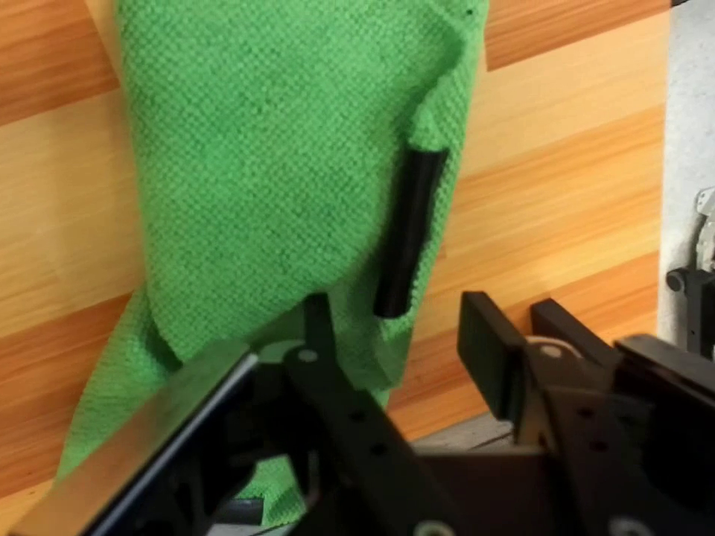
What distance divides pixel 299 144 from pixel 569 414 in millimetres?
99

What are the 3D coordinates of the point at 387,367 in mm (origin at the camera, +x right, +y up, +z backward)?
(10, -34, -190)

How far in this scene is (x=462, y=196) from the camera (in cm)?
19.5

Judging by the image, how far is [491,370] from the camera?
0.16 metres

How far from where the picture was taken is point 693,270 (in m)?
1.00

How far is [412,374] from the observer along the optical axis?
0.22 meters

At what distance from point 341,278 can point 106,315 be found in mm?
80

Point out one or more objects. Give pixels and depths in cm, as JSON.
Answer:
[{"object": "black strip", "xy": [411, 231], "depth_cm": 16.8}]

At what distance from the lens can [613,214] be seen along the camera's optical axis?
0.21 m

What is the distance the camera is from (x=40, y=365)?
7.04 inches

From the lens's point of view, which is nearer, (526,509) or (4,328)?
(526,509)

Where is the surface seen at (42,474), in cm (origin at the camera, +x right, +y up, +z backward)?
(-11.8, -7.8, -19.7)

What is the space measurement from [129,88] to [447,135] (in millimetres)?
90

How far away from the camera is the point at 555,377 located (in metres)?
0.13

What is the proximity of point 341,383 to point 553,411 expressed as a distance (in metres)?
0.04

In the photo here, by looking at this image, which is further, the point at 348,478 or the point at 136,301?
the point at 136,301

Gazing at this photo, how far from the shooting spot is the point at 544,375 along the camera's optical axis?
0.420 ft

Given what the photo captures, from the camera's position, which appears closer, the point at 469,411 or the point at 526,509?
the point at 526,509
